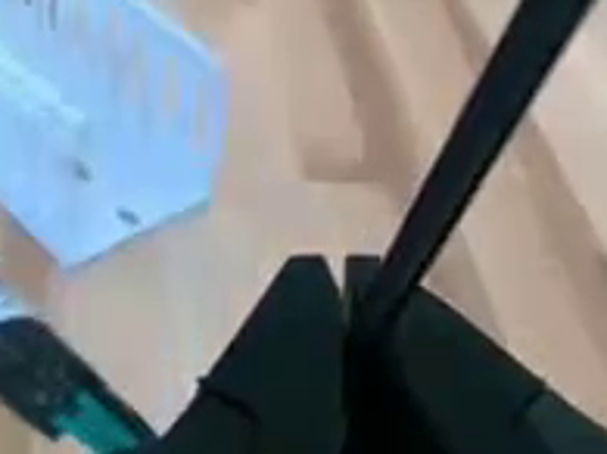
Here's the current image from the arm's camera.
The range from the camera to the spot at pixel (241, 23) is 313 mm.
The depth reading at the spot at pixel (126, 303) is 228 mm.
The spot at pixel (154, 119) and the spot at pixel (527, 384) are 195 mm apart.
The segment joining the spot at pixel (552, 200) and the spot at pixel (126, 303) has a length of 123 mm.
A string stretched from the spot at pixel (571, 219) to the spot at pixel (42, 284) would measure 141 mm.
